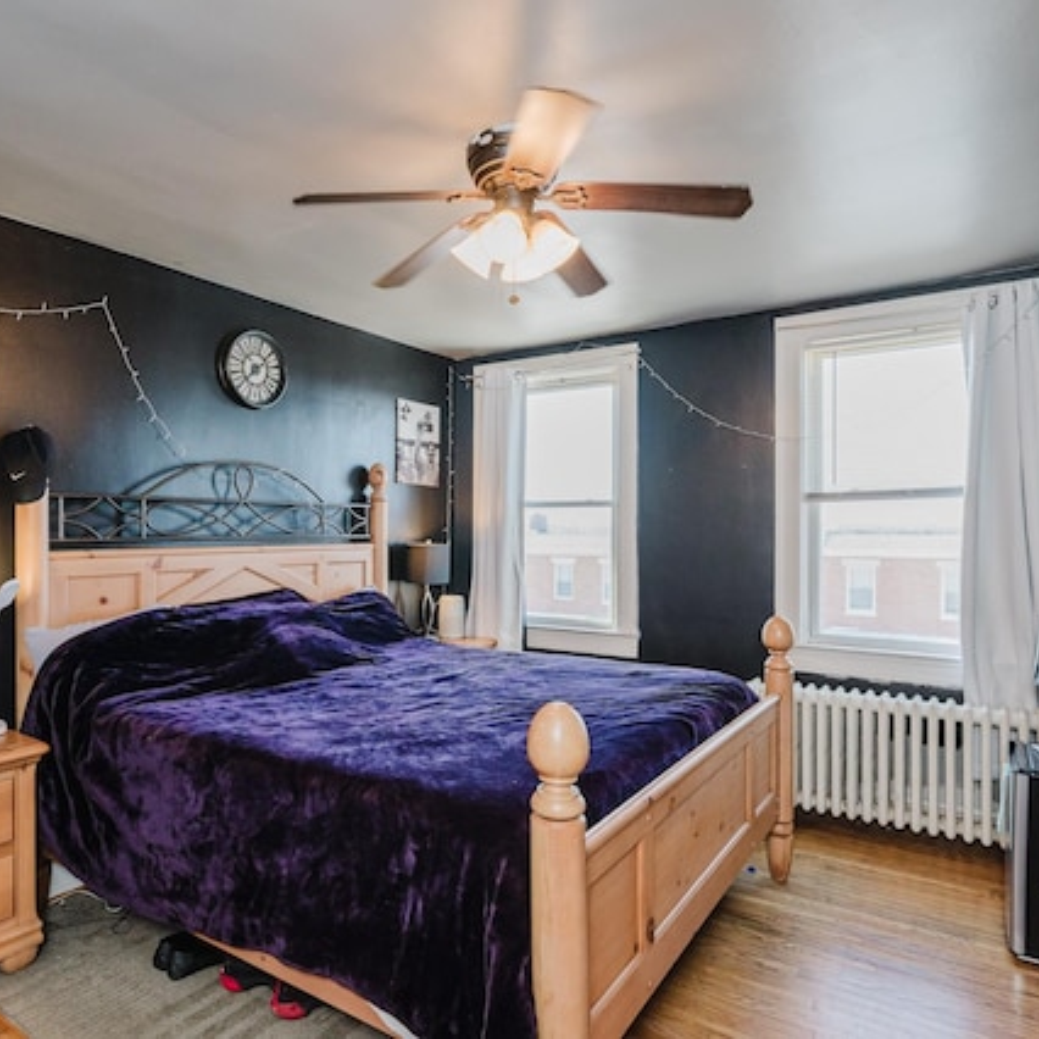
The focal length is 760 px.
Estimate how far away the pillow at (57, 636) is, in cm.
274.8
